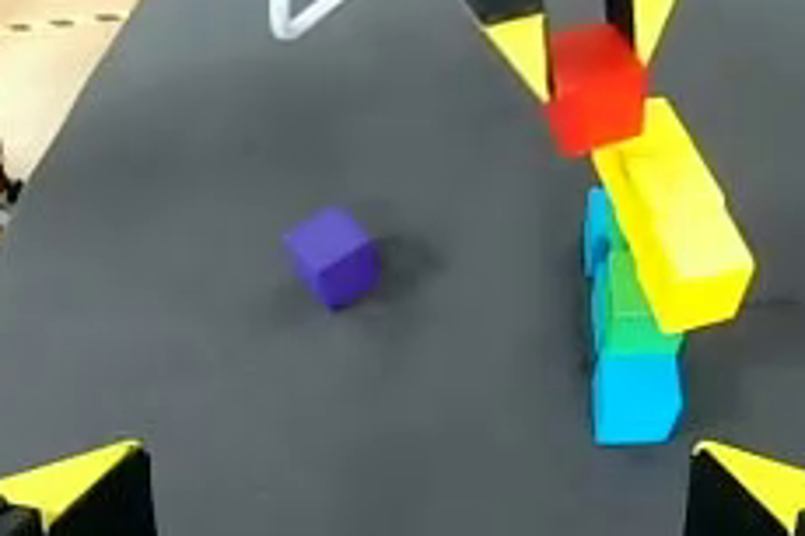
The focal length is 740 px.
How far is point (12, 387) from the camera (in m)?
0.32
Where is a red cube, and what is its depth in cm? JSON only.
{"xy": [600, 82], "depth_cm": 24.2}
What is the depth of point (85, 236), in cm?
38.8
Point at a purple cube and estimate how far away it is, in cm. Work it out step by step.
Location: (334, 253)
Edge pixels: (310, 218), (362, 297)
Span in the image = sqrt((362 - 310)^2 + (297 - 218)^2) = 95 px
True span: about 4.4 cm
Depth = focal length * true span / span in the image = 740 * 4.4 / 95 = 34.3 cm
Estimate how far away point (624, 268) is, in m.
0.28
